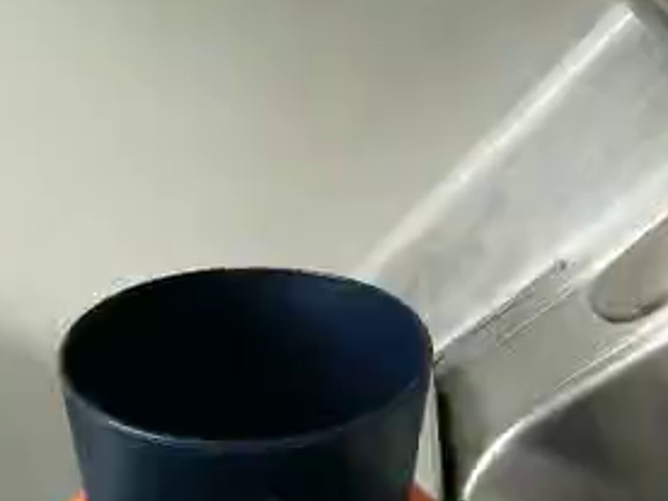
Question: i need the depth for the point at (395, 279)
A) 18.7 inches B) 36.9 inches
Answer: A) 18.7 inches

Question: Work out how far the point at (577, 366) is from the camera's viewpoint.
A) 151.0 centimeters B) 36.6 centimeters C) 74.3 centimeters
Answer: B) 36.6 centimeters

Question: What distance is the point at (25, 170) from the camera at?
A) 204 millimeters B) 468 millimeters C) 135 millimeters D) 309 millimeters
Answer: B) 468 millimeters

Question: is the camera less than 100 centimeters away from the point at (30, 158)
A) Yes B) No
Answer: A) Yes

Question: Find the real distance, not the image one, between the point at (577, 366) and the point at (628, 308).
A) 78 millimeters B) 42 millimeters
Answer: B) 42 millimeters

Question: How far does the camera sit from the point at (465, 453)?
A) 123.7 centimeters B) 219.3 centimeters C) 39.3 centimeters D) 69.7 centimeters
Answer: C) 39.3 centimeters

